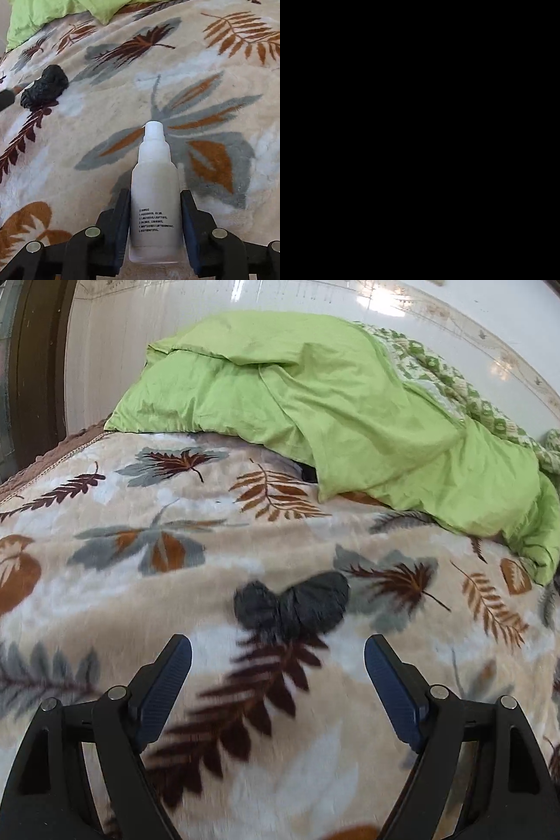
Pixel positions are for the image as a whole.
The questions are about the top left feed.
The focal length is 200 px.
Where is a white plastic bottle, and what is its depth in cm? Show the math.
Pixel: (156, 174)
Opposite edges: (130, 192), (179, 193)
Size in pixels = √((179 − 130)² + (193 − 192)²) = 49 px
Physical size ≈ 2.7 cm
Depth = focal length × physical size ÷ size in pixels = 200 × 2.7 ÷ 49 = 11.0 cm
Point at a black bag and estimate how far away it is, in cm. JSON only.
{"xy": [45, 87], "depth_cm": 22.8}
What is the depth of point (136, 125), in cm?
18.9
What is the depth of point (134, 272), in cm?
11.6
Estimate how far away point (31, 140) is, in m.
0.22
